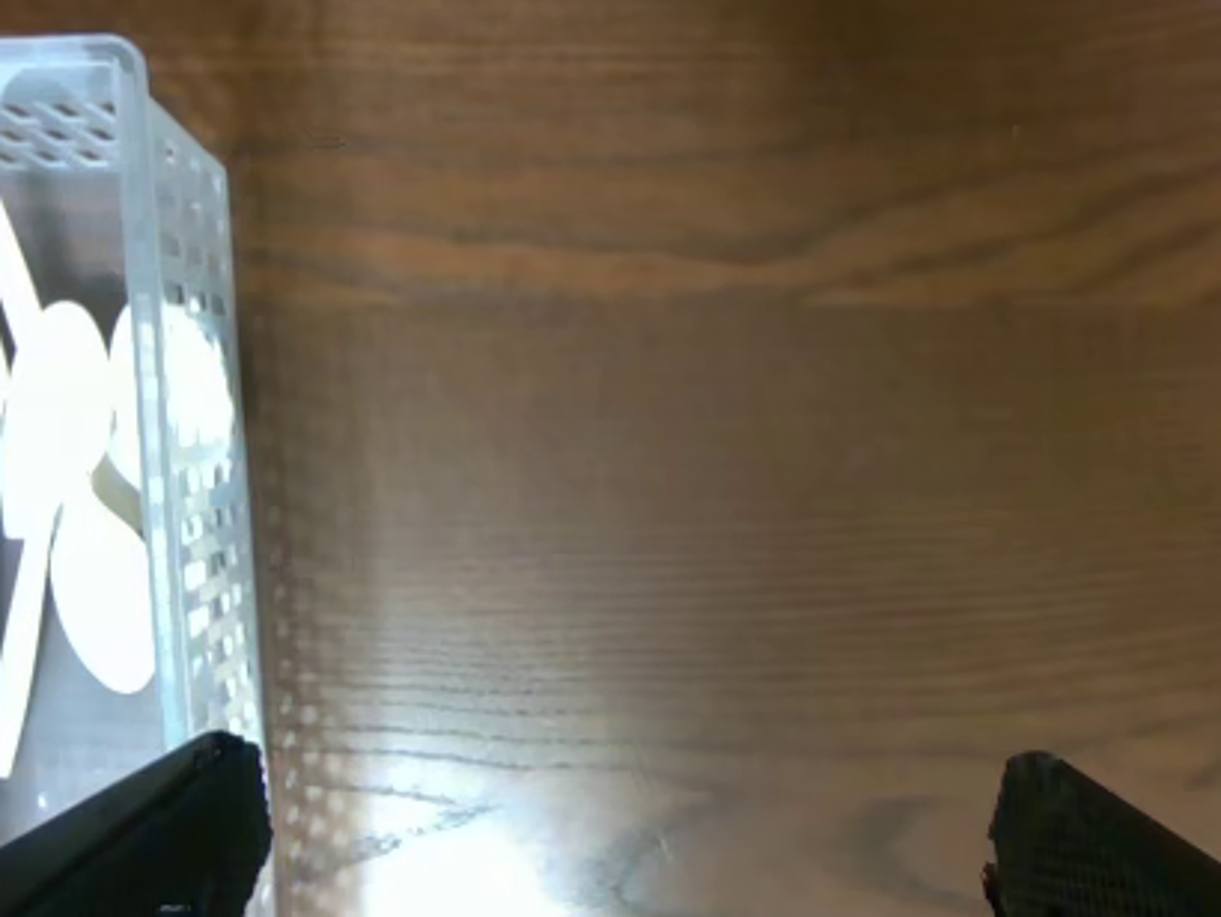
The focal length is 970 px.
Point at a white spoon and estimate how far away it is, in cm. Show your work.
Location: (58, 391)
Edges: (2, 776), (75, 305)
Size in pixels = √((75 - 2)² + (776 - 305)²) = 477 px
Physical size ≈ 16.6 cm
Depth = focal length · physical size / size in pixels = 970 · 16.6 / 477 = 33.8 cm
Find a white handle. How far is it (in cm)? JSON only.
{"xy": [31, 576], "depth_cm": 32.7}
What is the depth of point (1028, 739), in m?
0.356
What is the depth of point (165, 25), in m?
0.327
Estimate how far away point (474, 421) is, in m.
0.341
